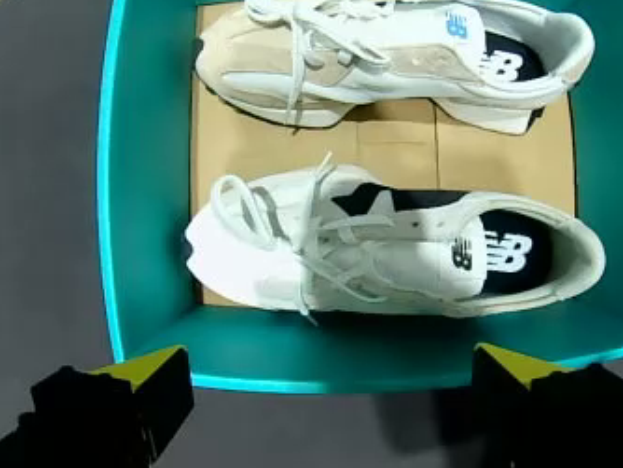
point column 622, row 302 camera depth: 24 centimetres.
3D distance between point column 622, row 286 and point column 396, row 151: 22 centimetres.
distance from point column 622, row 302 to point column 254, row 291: 29 centimetres.
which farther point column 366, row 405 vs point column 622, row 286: Point column 366, row 405.
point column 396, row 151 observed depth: 32 centimetres.
